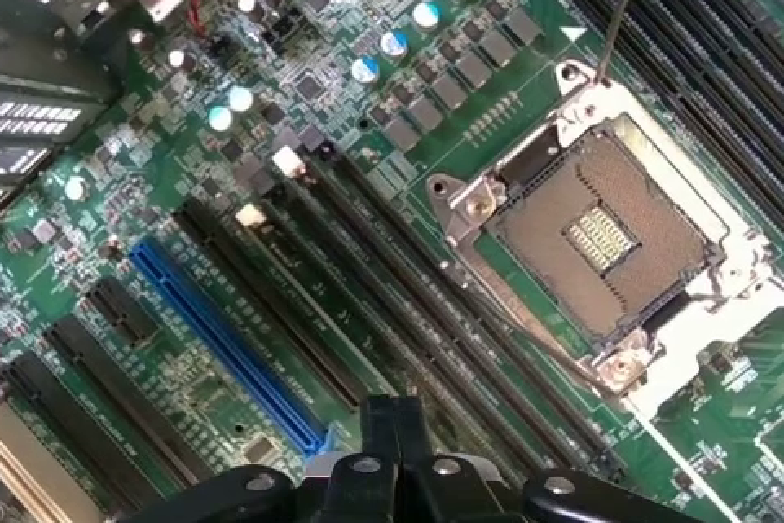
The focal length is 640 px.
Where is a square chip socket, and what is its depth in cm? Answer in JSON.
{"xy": [603, 230], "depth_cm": 21.1}
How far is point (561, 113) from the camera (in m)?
0.207
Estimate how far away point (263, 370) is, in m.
0.214
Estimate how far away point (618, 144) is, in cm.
20.8
